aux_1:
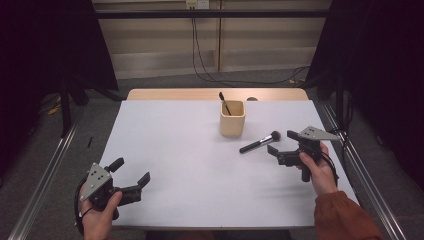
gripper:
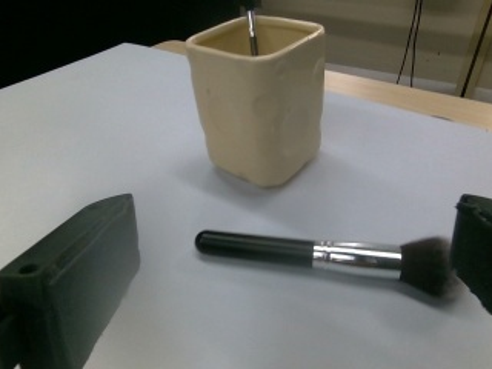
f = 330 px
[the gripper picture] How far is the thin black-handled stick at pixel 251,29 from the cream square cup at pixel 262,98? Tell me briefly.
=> They're about 85mm apart.
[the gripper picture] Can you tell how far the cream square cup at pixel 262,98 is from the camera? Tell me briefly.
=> It's 212mm away.
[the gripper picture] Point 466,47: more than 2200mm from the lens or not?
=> no
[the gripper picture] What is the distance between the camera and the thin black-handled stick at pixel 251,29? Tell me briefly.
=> Estimated at 262mm.
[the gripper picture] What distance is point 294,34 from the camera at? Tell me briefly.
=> Maybe 253mm.
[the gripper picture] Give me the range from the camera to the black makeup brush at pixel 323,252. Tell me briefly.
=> 198mm or so.
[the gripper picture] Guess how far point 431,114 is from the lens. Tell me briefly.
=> Its depth is about 372mm.
